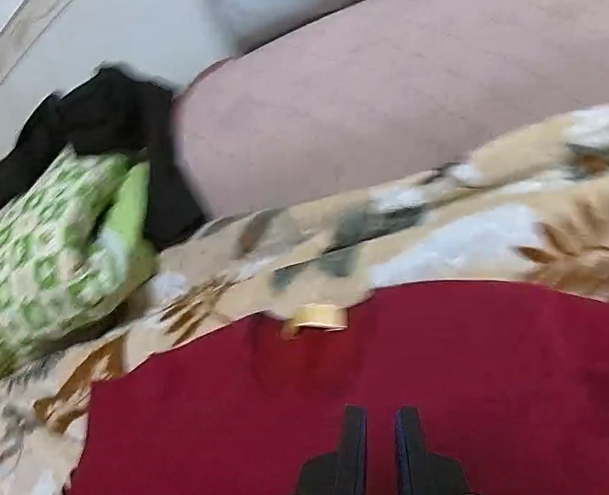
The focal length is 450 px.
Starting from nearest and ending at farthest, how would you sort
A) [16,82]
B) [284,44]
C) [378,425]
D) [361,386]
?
[378,425], [361,386], [284,44], [16,82]

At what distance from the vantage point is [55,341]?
1.596 feet

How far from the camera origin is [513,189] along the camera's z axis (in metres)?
0.32

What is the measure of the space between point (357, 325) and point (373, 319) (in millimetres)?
13

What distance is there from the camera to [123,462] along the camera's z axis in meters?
0.28

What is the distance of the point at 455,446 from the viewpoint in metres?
0.19

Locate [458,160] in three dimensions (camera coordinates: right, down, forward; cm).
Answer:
(13.1, -7.8, 36.8)

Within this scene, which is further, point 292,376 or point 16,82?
point 16,82

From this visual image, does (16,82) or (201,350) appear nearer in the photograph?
(201,350)

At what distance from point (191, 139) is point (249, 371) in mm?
306

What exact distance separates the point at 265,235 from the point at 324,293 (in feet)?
0.47

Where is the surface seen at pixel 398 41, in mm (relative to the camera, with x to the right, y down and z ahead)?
(83, -202, 394)

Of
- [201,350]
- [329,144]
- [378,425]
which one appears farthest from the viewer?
[329,144]

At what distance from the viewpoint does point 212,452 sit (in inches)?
10.19

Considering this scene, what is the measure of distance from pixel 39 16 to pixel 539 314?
1.00 meters

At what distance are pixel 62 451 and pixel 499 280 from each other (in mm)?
413

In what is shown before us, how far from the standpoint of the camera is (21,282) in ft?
1.49

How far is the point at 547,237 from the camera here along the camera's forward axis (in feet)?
0.87

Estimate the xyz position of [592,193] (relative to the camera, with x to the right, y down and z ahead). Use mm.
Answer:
(192, -43, 256)

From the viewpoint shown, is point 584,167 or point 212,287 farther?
point 212,287

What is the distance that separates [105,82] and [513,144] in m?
0.51

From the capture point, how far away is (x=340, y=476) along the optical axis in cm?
8.2

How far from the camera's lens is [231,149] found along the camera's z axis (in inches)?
18.70
